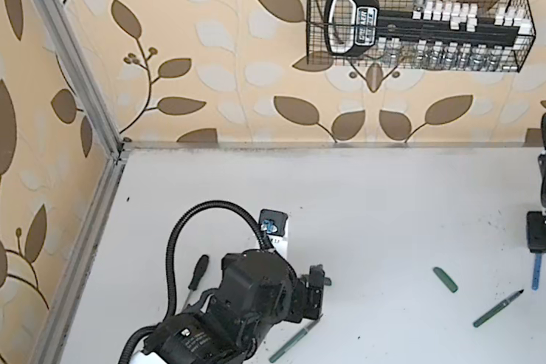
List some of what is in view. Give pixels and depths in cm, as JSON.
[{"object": "black handled screwdriver", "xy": [194, 281], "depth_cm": 99.8}, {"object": "black bit set case", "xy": [429, 34], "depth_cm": 84.6}]
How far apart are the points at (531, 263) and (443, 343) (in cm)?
23.7
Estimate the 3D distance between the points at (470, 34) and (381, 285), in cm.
46.3
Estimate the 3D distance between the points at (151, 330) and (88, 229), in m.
0.678
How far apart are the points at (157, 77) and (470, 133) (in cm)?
69.0
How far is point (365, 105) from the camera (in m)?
1.182
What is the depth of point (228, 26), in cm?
102.7
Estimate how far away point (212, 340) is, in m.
0.558
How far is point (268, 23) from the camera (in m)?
1.019
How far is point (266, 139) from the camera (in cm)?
125.7
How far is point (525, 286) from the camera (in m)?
0.992
